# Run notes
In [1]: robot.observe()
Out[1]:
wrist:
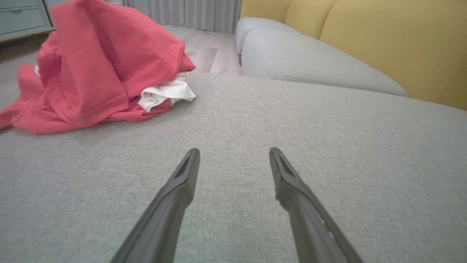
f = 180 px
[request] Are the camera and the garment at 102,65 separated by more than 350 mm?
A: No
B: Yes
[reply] A
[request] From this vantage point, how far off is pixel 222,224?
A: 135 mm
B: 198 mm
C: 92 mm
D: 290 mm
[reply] A
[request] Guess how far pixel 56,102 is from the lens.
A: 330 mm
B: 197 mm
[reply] B
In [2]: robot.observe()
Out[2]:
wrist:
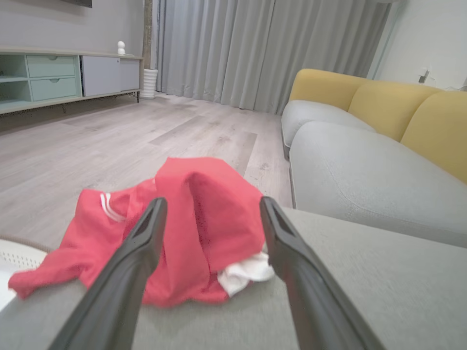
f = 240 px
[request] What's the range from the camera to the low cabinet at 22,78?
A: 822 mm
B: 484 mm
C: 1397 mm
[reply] C
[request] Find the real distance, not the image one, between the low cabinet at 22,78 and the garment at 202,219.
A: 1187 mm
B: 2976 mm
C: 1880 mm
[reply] C
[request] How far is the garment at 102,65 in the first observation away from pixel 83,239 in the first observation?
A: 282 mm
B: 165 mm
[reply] B
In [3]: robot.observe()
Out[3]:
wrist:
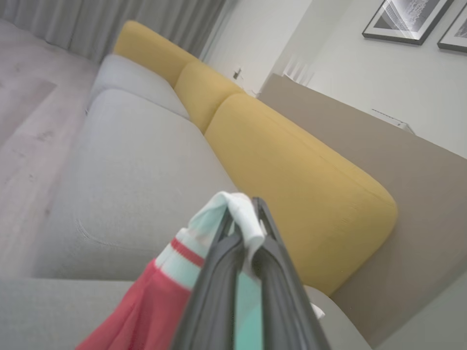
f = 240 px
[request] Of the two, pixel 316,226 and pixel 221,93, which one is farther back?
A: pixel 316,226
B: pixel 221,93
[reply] B
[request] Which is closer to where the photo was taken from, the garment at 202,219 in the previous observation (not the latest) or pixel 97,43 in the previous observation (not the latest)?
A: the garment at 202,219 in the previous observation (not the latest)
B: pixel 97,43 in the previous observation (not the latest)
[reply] A
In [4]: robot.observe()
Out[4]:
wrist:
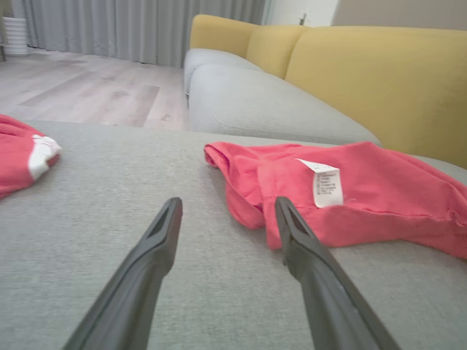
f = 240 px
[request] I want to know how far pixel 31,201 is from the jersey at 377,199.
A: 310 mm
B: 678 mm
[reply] A
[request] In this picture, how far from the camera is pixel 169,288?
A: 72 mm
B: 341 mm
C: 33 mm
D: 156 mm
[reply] D
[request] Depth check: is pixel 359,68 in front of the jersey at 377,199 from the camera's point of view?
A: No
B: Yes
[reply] A
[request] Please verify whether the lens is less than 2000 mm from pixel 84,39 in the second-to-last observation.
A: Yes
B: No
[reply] B
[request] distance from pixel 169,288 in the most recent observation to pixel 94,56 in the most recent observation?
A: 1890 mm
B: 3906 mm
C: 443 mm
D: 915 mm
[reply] B
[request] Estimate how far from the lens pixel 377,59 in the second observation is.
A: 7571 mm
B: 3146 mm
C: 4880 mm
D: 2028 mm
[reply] B
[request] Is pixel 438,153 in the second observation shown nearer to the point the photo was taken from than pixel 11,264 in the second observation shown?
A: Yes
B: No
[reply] B
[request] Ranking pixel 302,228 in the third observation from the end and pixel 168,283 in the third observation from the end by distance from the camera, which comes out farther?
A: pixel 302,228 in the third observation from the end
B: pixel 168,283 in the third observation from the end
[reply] A
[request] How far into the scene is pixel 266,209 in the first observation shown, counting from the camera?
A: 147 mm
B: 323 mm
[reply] A
